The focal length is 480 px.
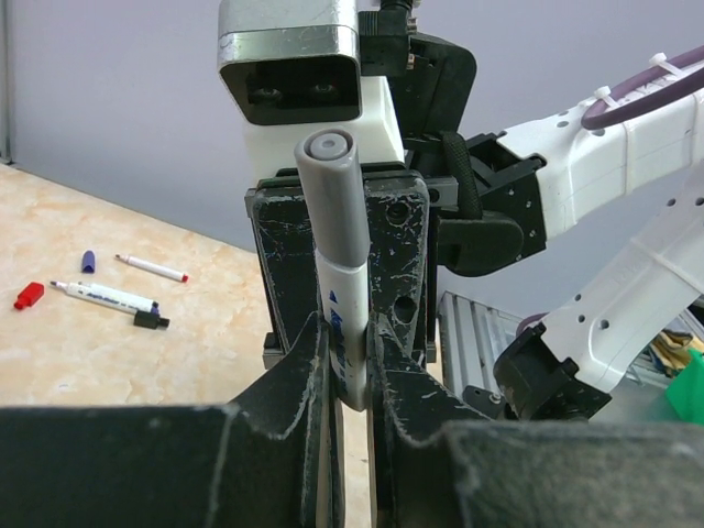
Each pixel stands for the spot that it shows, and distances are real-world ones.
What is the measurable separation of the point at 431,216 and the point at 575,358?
0.262m

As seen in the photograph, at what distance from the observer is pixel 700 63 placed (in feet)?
0.913

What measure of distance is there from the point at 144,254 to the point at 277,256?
48.3 centimetres

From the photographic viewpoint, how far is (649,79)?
0.932ft

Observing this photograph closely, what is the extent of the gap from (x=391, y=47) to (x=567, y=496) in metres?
0.143

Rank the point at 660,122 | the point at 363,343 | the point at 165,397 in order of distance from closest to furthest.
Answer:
the point at 363,343, the point at 660,122, the point at 165,397

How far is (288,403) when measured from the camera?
0.082 m

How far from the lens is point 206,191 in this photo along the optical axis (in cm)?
72.5

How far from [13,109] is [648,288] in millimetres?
847

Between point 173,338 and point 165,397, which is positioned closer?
point 165,397

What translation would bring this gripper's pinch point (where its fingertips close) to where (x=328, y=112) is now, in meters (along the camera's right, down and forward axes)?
(-0.007, -0.070, 0.010)

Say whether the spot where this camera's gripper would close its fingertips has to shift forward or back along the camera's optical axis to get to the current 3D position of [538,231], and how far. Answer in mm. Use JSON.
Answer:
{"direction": "forward", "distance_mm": 130}

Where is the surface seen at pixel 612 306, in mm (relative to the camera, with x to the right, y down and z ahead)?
(206, 34, 375)

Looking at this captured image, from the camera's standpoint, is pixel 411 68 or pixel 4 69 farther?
pixel 4 69

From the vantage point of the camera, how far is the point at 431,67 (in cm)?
22.2

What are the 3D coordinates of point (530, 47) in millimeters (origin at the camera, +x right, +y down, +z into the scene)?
(219, -265, 580)

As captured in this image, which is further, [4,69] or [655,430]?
[4,69]

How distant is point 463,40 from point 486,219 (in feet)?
1.383

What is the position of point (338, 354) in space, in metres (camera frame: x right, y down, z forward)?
(-0.004, 0.024, 0.125)

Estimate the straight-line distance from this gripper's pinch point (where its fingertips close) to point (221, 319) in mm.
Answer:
414

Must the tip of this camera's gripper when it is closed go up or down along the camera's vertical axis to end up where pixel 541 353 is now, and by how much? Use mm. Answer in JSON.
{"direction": "down", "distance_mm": 58}

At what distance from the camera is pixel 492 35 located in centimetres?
57.9

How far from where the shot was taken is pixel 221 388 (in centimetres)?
45.1

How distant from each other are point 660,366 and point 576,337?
50.1cm

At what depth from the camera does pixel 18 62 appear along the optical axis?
66.8cm

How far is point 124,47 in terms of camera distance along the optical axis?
0.643 m

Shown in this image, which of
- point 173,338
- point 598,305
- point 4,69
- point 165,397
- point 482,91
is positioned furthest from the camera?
point 4,69
